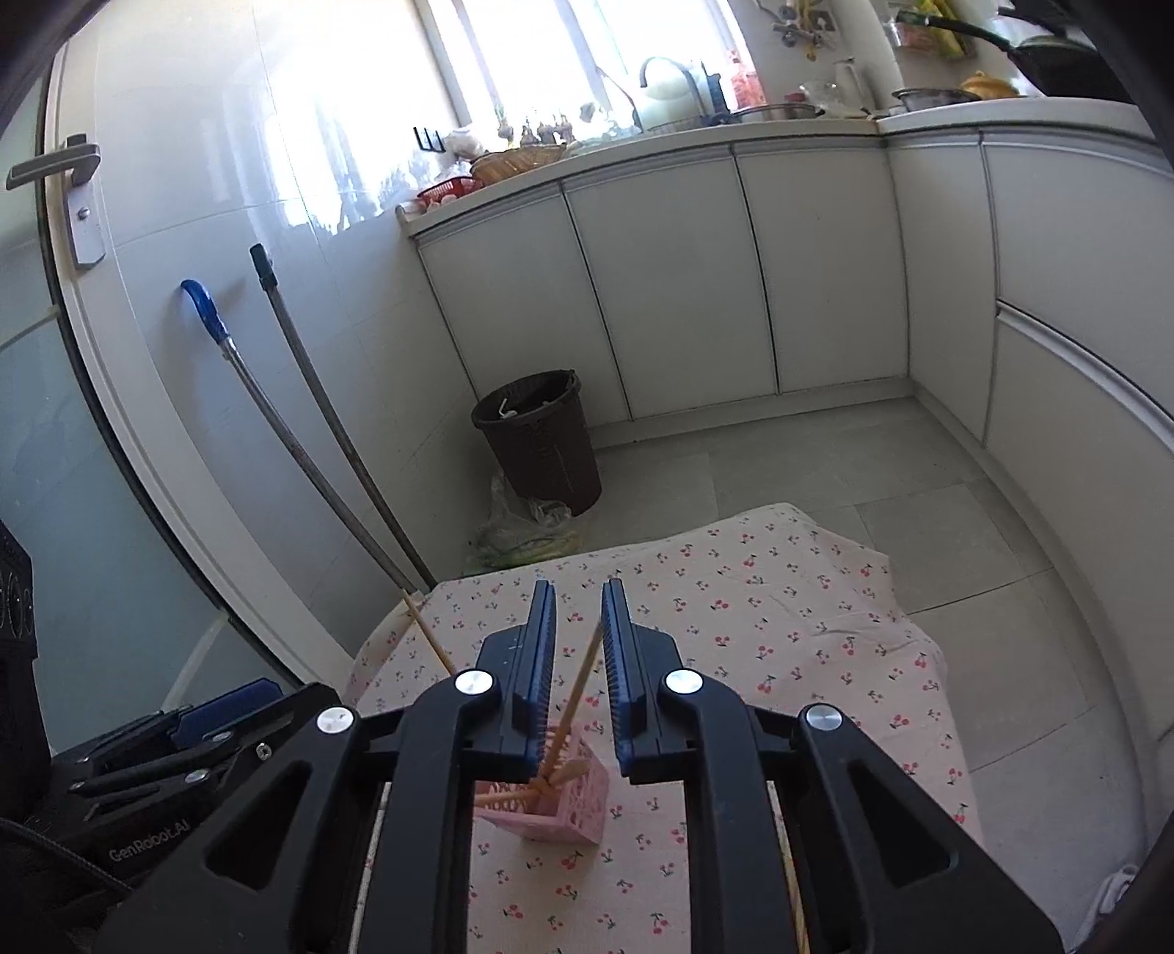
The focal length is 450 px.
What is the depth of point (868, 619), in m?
0.34
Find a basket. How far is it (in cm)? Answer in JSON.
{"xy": [495, 166], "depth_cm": 94.5}
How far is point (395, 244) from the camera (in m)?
0.92
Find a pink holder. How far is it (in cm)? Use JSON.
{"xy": [572, 820], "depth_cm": 23.1}
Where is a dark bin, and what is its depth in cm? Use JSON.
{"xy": [540, 445], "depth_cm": 96.7}
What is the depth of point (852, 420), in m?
1.06
